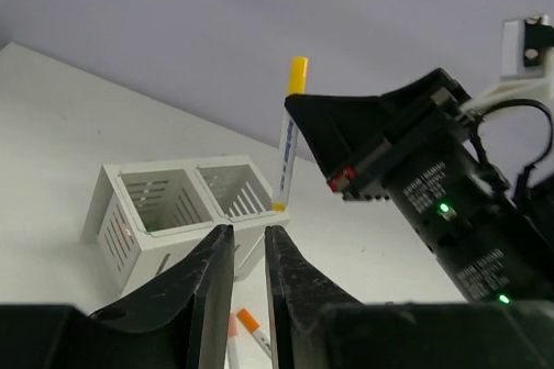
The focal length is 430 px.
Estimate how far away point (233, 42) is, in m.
0.711
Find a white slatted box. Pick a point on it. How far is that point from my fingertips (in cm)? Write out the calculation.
Where the fingertips would meet: at (247, 232), depth ≈ 14.9 cm
White slatted box: at (153, 211), depth ≈ 51.4 cm
Ahead = object depth − fingertip depth = 51.4 − 14.9 = 36.5 cm
Right of the fingertips ≈ -12.7 cm
Down from the fingertips ≈ 1.5 cm
Straight-line distance = √(ahead² + right² + down²) = √(36.5² + (-12.7)² + 1.5²) = 38.7 cm
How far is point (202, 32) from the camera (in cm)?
69.8
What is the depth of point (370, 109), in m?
0.293
